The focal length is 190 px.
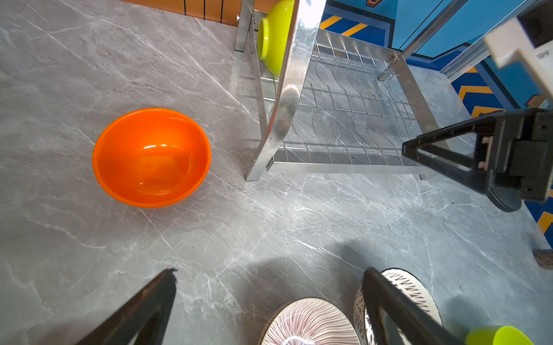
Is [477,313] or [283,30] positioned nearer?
[283,30]

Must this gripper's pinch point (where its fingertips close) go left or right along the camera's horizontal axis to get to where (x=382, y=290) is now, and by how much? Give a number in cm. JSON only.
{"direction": "right", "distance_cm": 4.8}

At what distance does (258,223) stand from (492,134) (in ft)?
0.827

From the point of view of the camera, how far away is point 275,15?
27.7cm

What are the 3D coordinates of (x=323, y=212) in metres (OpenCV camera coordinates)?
(0.084, 0.065, 0.307)

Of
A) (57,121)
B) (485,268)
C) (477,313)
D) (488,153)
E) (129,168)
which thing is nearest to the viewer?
(488,153)

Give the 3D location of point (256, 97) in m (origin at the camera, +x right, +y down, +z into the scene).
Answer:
(-0.027, -0.124, 0.358)

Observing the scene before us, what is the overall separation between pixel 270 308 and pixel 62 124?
33.4cm

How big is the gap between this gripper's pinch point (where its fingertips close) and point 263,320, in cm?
17.6

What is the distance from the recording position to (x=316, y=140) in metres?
0.363

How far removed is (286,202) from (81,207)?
0.811ft

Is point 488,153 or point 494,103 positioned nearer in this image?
point 488,153

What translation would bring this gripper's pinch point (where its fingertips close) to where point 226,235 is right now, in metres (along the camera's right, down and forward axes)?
(-0.057, 0.030, 0.155)

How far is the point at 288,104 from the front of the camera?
0.169m

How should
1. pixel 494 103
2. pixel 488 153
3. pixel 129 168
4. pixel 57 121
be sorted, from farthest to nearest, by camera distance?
pixel 494 103 > pixel 57 121 > pixel 129 168 > pixel 488 153

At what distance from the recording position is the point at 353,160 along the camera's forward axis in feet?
1.209

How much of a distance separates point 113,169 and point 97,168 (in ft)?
0.055

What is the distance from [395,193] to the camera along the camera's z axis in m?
0.370

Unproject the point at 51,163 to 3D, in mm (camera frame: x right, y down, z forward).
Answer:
(-253, -6, 223)

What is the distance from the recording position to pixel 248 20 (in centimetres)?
34.2

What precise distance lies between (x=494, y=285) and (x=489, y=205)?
174mm

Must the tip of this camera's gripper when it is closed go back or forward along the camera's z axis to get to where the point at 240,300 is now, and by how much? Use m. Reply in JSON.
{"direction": "forward", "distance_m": 0.133}

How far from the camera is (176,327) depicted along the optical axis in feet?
0.662

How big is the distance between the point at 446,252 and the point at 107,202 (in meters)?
0.537

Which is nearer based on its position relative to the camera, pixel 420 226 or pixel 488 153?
pixel 488 153

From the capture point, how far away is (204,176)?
8.35 inches

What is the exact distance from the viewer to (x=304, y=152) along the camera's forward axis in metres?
0.342
